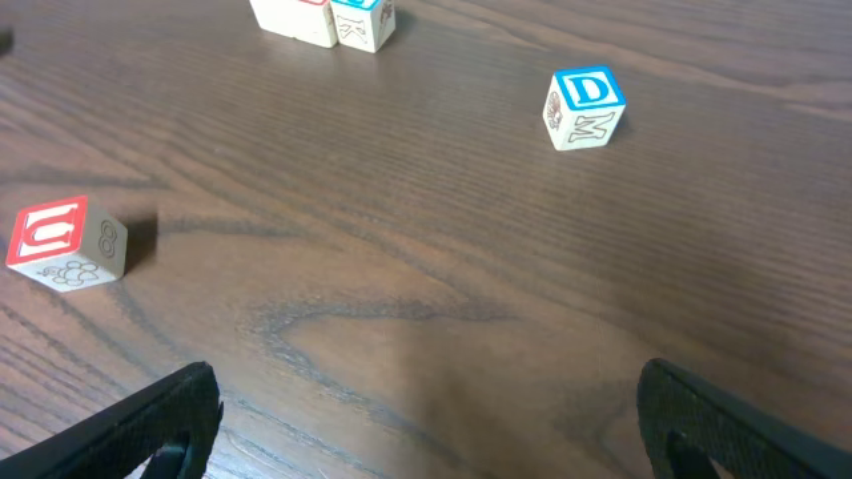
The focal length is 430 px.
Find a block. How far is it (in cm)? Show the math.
Position in the image: (69, 238)
Edge pixels: (57, 201), (75, 289)
Size in pixels = sqrt((75 - 57)^2 + (289 - 201)^2) = 90 px
Real size: about 4.2 cm
Distance from the camera = focal length * real size / size in pixels = 430 * 4.2 / 90 = 20.1 cm
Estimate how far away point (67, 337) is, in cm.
19.5
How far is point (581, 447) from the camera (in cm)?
16.6
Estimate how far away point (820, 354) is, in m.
0.180
